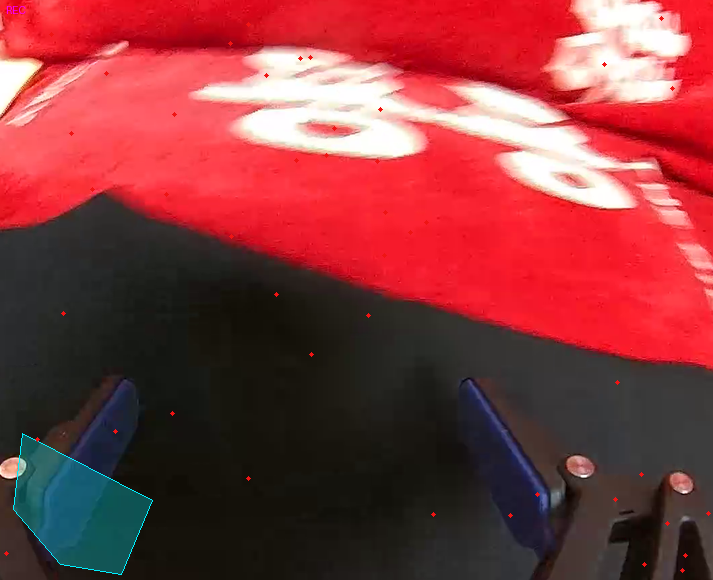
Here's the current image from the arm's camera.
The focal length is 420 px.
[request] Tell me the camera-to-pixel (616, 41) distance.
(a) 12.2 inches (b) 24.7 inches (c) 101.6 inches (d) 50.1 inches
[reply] (a) 12.2 inches
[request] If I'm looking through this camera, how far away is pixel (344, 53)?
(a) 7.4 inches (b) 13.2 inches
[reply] (b) 13.2 inches
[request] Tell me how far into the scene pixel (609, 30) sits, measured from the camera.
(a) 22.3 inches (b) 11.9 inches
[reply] (b) 11.9 inches
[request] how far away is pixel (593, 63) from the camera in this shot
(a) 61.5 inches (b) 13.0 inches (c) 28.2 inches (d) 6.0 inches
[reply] (b) 13.0 inches
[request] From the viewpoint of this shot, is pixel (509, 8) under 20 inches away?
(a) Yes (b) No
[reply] (a) Yes
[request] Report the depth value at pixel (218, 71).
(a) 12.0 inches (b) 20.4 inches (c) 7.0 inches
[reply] (a) 12.0 inches
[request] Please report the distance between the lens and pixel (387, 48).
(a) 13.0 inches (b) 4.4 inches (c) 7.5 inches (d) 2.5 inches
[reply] (a) 13.0 inches
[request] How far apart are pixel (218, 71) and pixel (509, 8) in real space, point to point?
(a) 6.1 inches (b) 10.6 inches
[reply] (b) 10.6 inches
